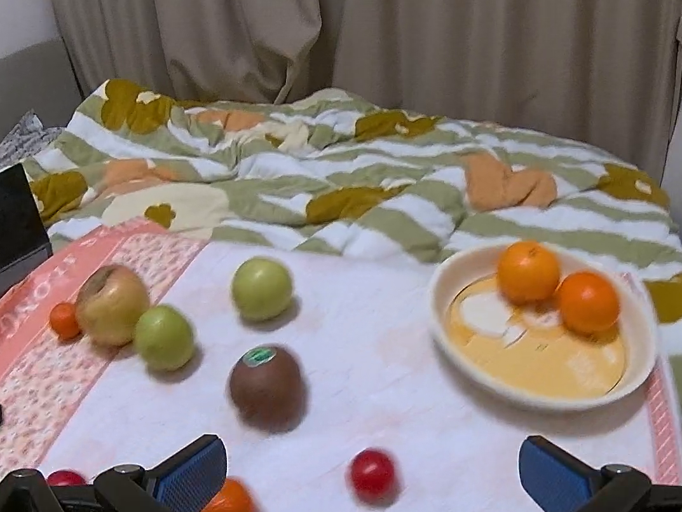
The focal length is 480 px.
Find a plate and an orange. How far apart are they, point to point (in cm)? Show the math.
Plate: at (637, 322), depth: about 37.3 cm
Orange: at (527, 268), depth: about 39.4 cm
Offset in the image plane: about 10.9 cm
Depth offset = 39.4 - 37.3 = 2.1 cm
Straight-line distance = sqrt(offset in the image plane^2 + depth offset^2) = sqrt(10.9^2 + 2.1^2) = 11.1 cm
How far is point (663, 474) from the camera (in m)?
0.281
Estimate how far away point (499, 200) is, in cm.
92.4
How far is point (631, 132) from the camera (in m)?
1.276
